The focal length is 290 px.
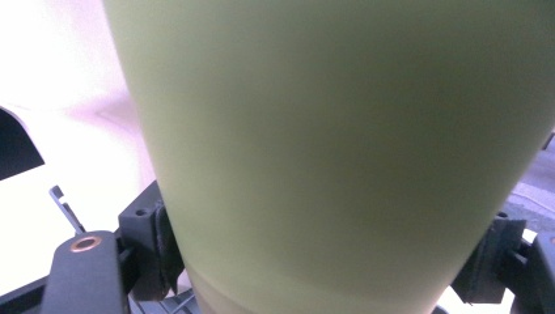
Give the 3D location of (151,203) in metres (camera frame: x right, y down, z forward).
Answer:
(-0.032, 0.012, 0.072)

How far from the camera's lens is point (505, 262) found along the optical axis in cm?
6.8

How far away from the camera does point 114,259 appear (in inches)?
2.34

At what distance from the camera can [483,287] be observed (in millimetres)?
72

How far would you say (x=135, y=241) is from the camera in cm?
6.8

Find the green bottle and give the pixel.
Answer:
(327, 143)

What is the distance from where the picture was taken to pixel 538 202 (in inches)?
52.32

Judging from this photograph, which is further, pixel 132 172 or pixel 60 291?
pixel 132 172

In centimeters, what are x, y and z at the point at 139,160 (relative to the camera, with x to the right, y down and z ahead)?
(-4.7, 0.1, 9.7)

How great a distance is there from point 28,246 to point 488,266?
1.208ft

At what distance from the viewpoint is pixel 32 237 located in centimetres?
28.7

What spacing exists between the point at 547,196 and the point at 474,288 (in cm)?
179.4

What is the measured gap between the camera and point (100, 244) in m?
0.064

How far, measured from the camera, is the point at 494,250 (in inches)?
2.65

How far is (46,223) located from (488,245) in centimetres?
38.3

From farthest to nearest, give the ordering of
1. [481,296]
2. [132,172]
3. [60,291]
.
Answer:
1. [132,172]
2. [481,296]
3. [60,291]

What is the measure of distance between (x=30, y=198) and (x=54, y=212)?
0.161 feet
